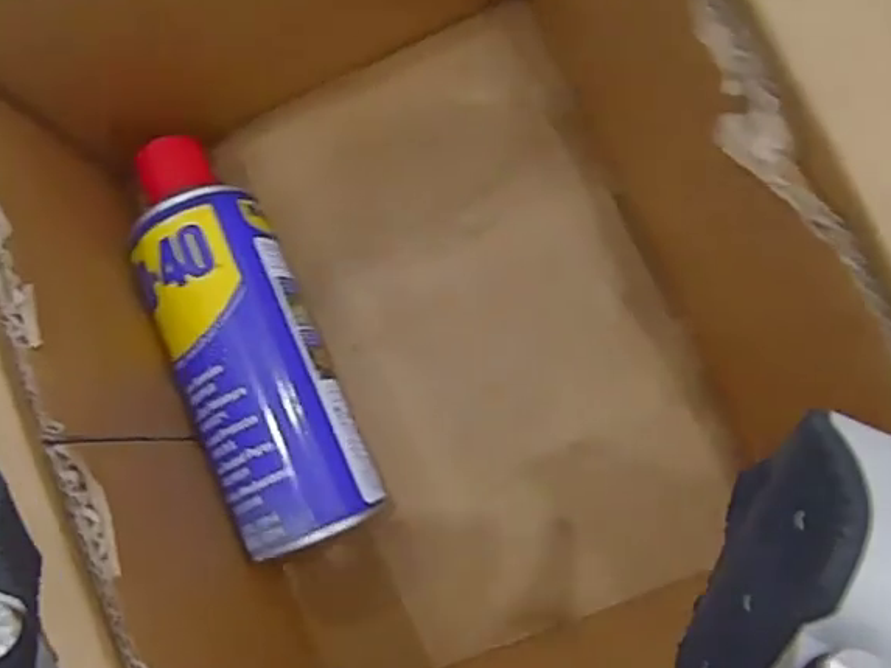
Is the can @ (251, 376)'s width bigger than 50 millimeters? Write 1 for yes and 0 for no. 1
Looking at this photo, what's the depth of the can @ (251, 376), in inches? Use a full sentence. The distance from the camera to the can @ (251, 376) is 12.2 inches.
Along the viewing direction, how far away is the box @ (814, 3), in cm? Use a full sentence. The estimated depth of the box @ (814, 3) from the camera is 18.7 centimeters.
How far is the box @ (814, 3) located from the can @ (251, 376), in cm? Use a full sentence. distance from the box @ (814, 3) to the can @ (251, 376) is roughly 22.9 centimeters
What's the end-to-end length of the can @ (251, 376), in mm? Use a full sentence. Based on the photo, the length of the can @ (251, 376) is estimated at 198 millimeters.
